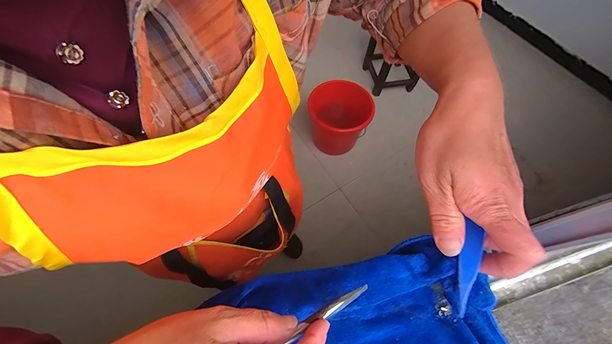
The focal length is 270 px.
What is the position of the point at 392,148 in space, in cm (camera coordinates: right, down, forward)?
(45.4, -12.4, 144.4)

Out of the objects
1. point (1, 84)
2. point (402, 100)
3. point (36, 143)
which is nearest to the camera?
point (1, 84)

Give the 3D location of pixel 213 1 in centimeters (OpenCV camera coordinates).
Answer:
(-5.6, -10.4, 16.6)

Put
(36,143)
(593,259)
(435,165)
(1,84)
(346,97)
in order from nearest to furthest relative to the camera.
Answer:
(1,84) < (36,143) < (435,165) < (593,259) < (346,97)

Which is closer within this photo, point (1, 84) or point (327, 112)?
point (1, 84)

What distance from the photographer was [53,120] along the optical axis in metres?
0.132

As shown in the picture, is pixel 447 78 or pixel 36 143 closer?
pixel 36 143

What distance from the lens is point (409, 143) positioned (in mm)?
1446

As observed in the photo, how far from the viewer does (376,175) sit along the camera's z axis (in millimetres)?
1373

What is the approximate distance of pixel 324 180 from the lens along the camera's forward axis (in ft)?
4.588

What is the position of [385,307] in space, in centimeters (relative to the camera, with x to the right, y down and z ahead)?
(8.1, 13.8, 27.9)

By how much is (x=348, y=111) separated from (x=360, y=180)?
344 millimetres

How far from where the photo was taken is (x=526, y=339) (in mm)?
270

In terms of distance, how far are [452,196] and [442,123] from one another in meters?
0.052

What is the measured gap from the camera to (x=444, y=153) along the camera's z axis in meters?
0.190

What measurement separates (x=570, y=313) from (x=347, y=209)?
3.465 feet

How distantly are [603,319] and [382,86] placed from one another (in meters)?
1.410

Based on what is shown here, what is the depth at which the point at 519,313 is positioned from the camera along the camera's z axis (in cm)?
28.0

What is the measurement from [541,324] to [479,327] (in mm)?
72

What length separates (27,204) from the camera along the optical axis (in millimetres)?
162

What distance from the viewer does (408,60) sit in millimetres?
274

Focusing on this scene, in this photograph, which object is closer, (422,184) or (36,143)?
(36,143)

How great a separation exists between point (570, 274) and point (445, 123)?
0.899ft
